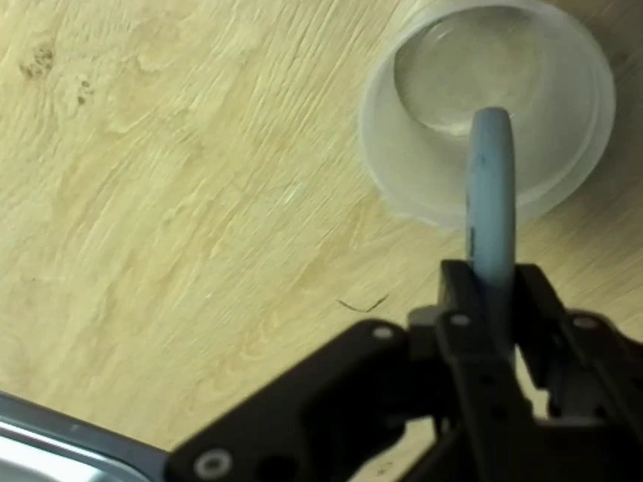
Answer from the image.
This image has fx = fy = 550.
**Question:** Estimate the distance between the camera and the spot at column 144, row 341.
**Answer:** ~44.1 cm

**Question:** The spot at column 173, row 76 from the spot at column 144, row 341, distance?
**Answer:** ~21.7 cm

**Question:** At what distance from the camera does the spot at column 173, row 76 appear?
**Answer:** ~31.8 cm

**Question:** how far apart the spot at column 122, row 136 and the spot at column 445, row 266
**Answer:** ~24.8 cm

